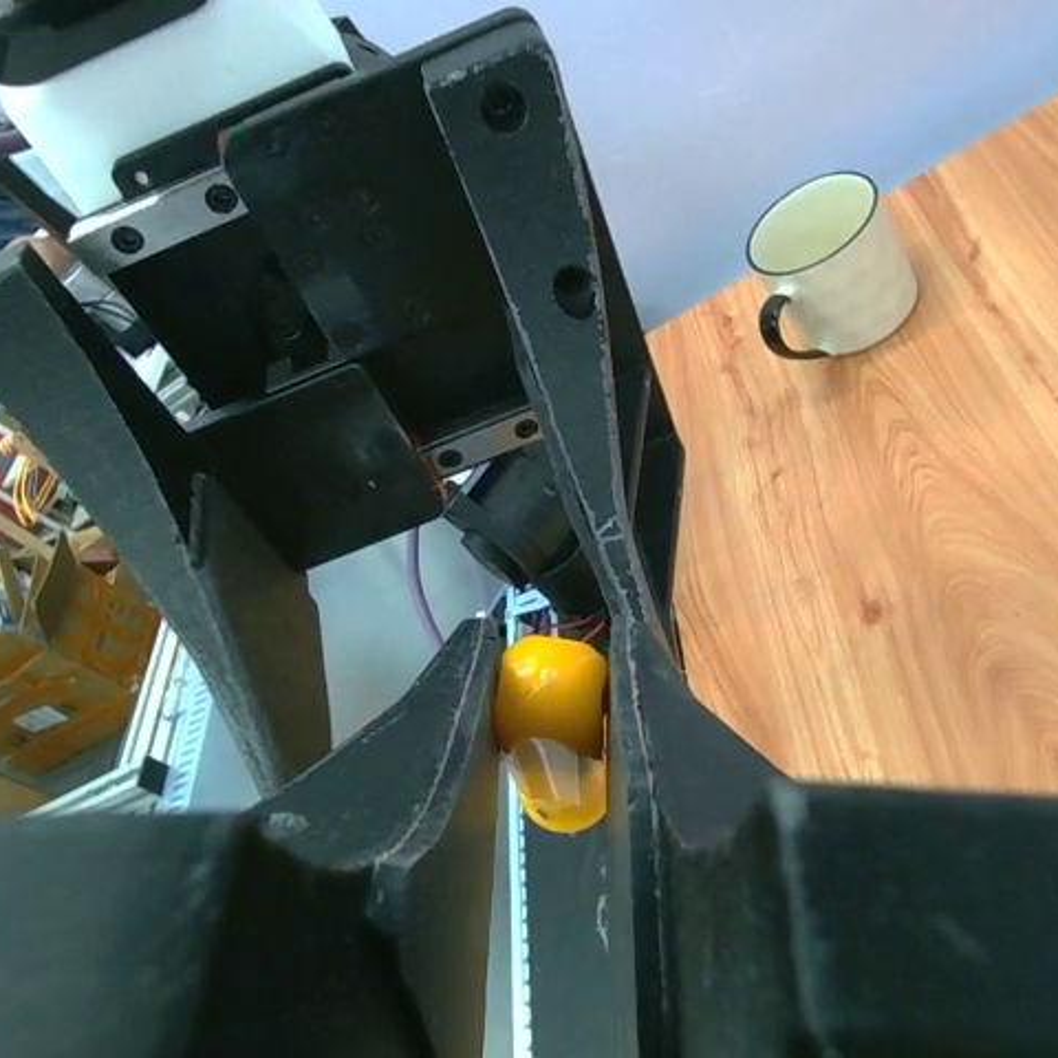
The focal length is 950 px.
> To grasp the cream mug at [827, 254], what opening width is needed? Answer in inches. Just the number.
3.4
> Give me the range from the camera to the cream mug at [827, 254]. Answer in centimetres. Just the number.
60.3
